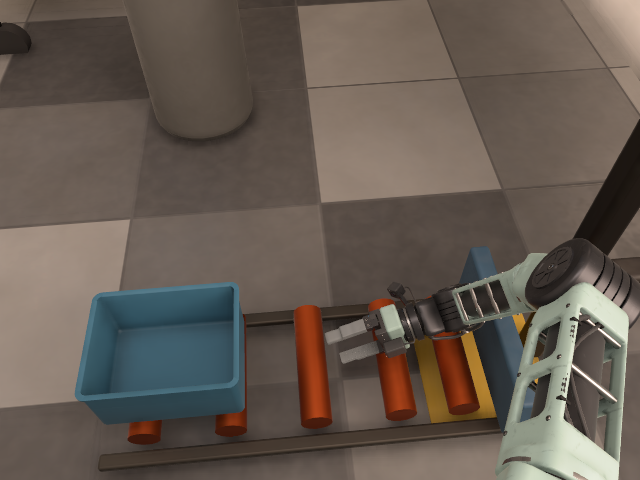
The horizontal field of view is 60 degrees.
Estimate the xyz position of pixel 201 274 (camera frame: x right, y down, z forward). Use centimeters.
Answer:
(-28.9, 8.4, 135.6)

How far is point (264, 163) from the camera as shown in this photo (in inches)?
62.53

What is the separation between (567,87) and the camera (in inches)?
70.10

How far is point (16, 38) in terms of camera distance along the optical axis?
189.3 centimetres

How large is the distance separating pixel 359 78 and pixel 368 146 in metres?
0.33

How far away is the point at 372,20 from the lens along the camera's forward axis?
2.04 m

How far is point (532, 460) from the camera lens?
0.48m

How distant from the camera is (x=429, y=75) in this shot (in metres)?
1.83

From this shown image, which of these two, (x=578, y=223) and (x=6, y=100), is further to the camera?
(x=6, y=100)

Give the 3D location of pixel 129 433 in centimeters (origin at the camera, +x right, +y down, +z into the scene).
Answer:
(-34.7, 35.3, 101.6)

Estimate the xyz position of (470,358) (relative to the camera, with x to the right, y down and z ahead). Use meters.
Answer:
(0.326, 0.257, 1.206)

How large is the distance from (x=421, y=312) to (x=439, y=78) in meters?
1.09

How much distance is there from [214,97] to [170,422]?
0.86 m

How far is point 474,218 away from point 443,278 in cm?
21.5

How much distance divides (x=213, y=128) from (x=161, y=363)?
0.77m

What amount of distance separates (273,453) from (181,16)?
39.79 inches

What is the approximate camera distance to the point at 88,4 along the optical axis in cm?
213.1

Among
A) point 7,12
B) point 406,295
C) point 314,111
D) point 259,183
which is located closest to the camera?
point 406,295

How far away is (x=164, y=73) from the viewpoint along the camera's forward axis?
1.46 meters

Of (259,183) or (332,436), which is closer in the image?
(332,436)

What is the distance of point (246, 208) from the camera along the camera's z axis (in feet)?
4.87

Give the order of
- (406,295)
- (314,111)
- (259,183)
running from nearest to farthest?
(406,295) → (259,183) → (314,111)

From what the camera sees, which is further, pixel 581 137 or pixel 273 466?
pixel 581 137
